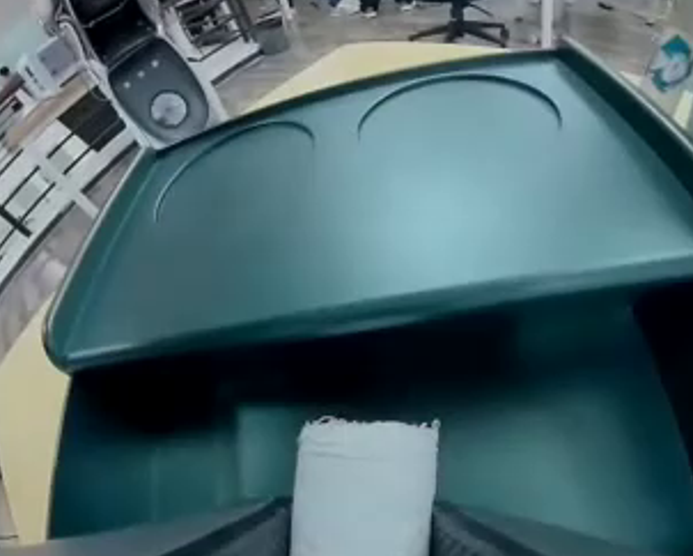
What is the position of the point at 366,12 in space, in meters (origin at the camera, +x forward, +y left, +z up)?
(2.757, -0.149, 2.369)

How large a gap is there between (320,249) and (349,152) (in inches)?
1.95

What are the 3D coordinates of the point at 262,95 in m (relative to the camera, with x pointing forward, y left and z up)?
(2.286, 0.578, 1.271)

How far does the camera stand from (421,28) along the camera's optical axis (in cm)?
233.3

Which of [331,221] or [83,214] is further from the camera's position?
[83,214]

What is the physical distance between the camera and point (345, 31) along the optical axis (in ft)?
8.82

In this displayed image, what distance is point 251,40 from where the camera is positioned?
2.89 m

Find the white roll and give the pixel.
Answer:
(359,543)

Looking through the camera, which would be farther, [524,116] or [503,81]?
[503,81]

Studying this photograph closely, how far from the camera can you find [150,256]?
13.4 cm

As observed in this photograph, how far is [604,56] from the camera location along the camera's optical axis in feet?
5.31

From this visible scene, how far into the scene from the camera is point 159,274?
0.12 metres

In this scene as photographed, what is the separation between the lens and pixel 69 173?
232.2cm

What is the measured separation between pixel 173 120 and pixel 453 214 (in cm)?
156.4

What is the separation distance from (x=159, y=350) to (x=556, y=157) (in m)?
0.14

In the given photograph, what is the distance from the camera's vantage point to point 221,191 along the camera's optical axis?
0.15 meters

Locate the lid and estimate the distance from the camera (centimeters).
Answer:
(405,198), 11.0 centimeters

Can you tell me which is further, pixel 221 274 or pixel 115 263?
pixel 115 263

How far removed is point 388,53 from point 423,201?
369mm
